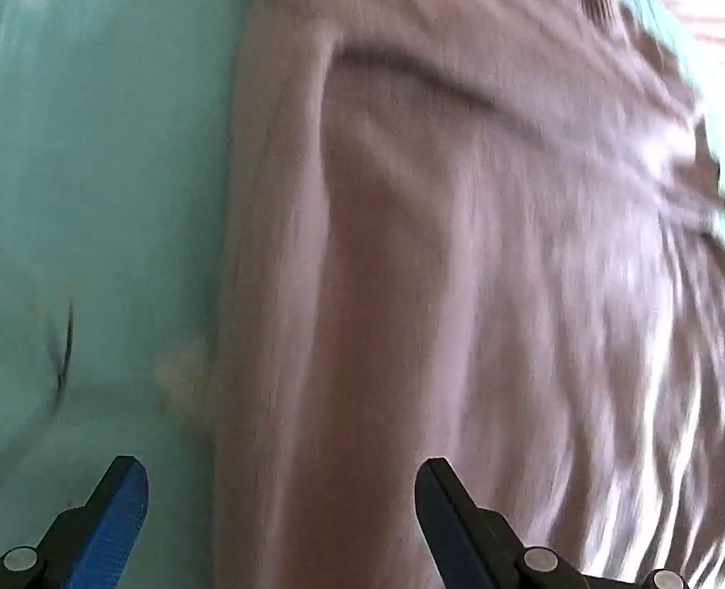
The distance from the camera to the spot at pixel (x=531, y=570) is 0.070 m.
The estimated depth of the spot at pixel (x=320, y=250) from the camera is 0.160 m.
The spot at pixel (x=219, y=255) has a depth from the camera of 0.146 m.
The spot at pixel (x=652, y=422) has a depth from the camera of 0.254 m.
